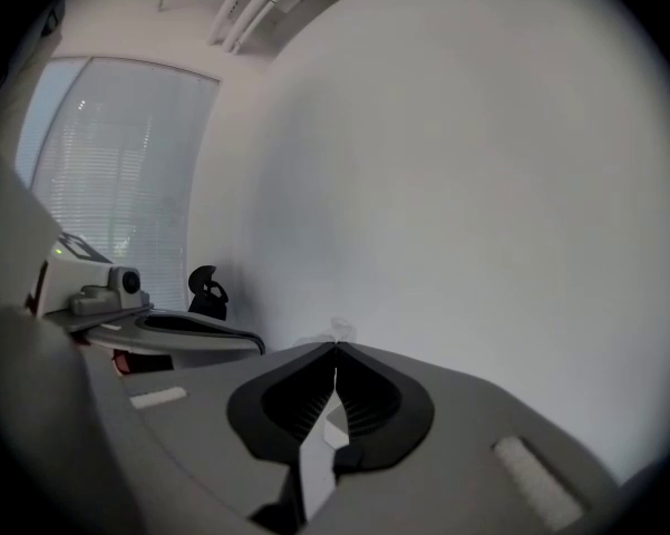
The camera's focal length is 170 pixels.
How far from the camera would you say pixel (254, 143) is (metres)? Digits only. 0.788
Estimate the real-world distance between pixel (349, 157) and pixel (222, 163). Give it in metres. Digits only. 1.052
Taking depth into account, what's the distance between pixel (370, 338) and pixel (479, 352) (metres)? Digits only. 0.228
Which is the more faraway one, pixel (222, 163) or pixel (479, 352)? pixel (222, 163)
